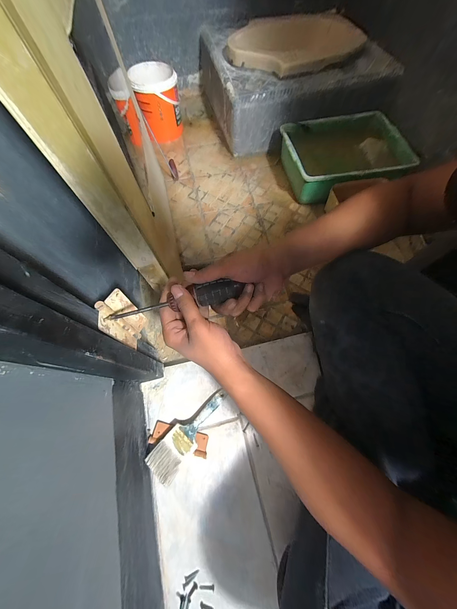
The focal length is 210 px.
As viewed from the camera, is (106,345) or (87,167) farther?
(106,345)

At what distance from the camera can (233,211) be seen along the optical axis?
0.759 meters

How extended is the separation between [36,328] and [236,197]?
770 millimetres

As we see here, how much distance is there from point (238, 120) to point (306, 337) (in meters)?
0.774

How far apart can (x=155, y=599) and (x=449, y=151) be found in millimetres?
1275

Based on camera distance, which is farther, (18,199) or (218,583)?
(218,583)

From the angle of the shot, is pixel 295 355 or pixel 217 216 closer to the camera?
pixel 295 355

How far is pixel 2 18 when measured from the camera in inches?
4.74

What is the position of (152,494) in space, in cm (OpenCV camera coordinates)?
(-15.0, 37.5, 41.5)

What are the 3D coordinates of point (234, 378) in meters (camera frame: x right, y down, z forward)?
(0.008, 0.096, 0.273)

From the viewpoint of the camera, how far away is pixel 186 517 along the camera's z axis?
400 millimetres

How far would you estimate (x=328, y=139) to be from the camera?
0.754 metres

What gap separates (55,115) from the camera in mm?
162

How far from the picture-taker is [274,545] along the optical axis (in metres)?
0.374

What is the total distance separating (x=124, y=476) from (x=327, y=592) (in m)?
0.307

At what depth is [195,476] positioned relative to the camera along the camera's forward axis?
1.397 ft

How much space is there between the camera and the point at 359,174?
64.3 centimetres

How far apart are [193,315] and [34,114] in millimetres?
217

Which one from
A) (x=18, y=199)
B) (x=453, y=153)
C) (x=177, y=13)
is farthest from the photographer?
(x=177, y=13)

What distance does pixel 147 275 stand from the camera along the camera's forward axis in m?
0.356

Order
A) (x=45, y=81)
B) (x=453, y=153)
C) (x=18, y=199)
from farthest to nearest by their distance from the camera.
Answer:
(x=453, y=153), (x=18, y=199), (x=45, y=81)

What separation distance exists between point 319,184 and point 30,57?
700 mm

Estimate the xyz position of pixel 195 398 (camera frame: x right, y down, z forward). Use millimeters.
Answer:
(-77, 216, 485)
